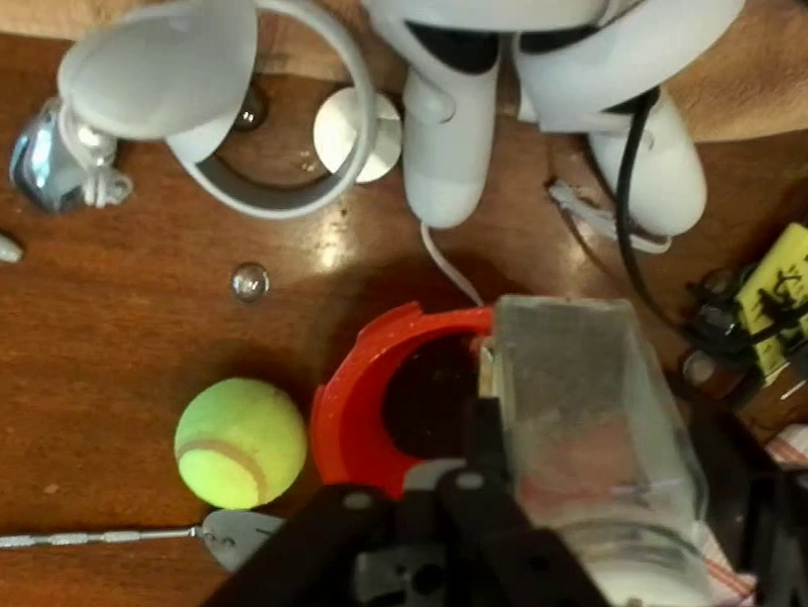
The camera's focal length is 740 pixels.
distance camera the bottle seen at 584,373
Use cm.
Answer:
17.6 centimeters.
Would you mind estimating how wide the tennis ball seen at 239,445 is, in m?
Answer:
0.062 meters.
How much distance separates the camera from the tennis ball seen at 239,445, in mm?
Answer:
341 millimeters.
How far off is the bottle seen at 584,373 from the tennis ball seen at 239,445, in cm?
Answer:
21.4 centimeters.
